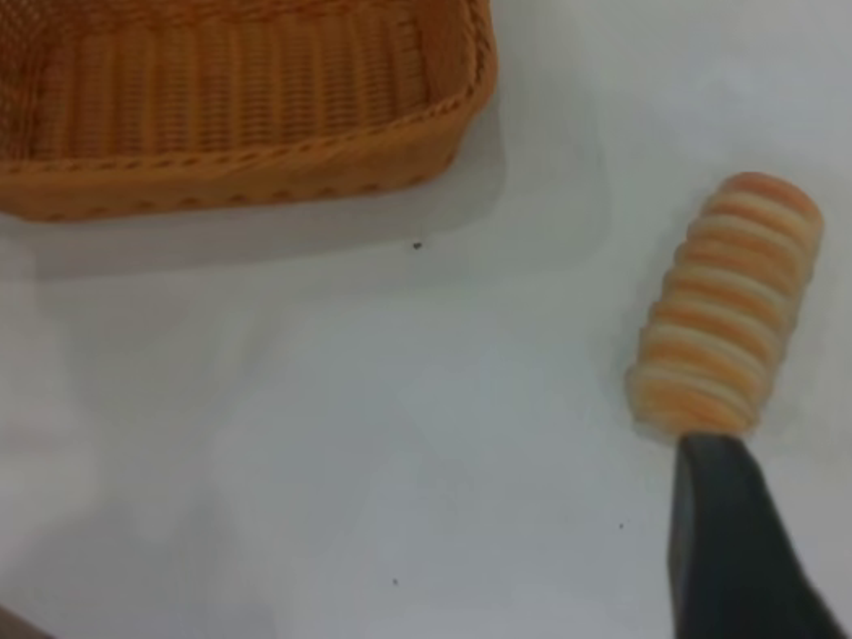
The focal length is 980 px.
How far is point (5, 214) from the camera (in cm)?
55.8
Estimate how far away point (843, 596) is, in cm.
43.4
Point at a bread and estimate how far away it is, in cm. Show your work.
Location: (713, 343)
Edges: (664, 284), (791, 330)
Span in the image = √((791 − 664)² + (330 − 284)²) = 135 px
Actual span ≈ 6.2 cm
Depth = focal length × actual span ÷ span in the image = 980 × 6.2 ÷ 135 = 45.0 cm
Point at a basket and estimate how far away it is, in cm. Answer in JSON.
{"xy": [262, 31], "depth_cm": 60.5}
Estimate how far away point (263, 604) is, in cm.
44.0
